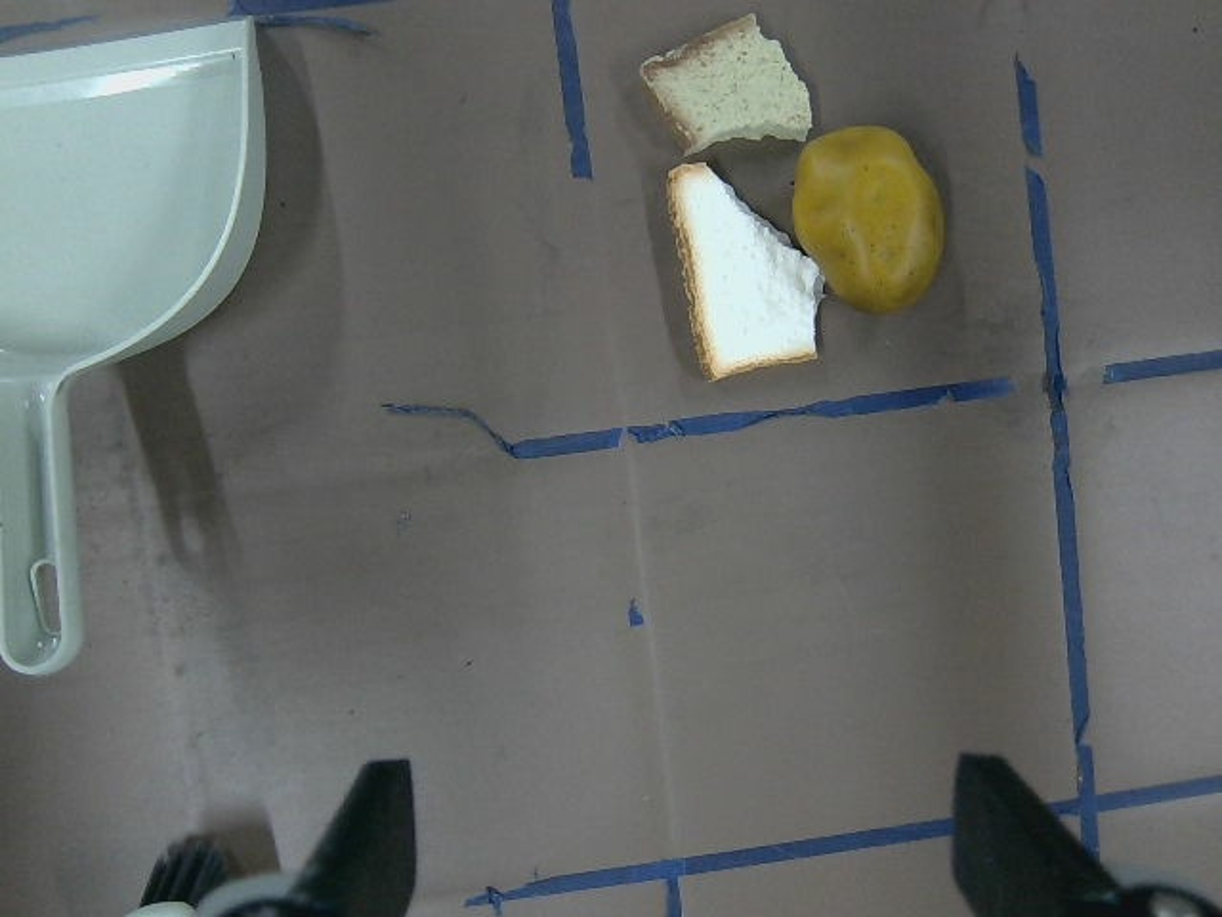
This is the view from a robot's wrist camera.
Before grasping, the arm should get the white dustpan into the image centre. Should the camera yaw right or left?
left
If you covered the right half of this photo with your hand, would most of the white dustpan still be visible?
yes
